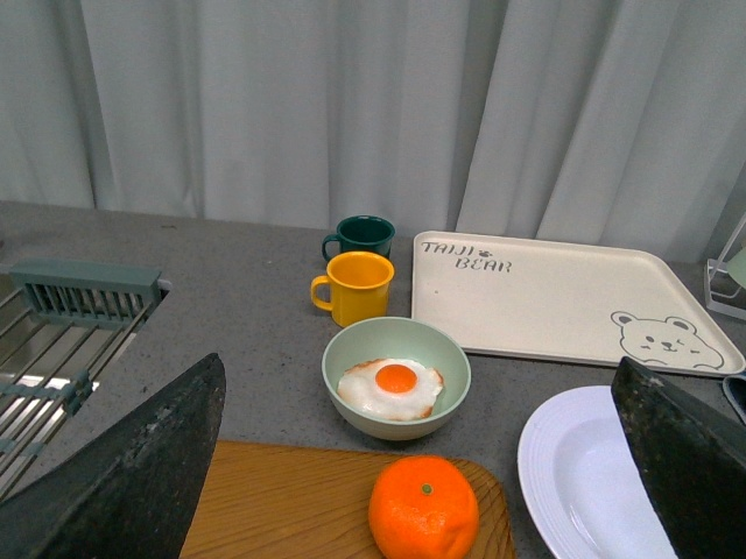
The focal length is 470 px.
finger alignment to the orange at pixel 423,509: 0.023 metres to the right and 0.206 metres down
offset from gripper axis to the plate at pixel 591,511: 0.164 metres to the right and 0.272 metres down
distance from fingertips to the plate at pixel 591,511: 0.350 metres
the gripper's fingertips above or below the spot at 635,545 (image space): above
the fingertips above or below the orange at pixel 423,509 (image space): above
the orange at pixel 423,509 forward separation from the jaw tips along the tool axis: 0.107 metres
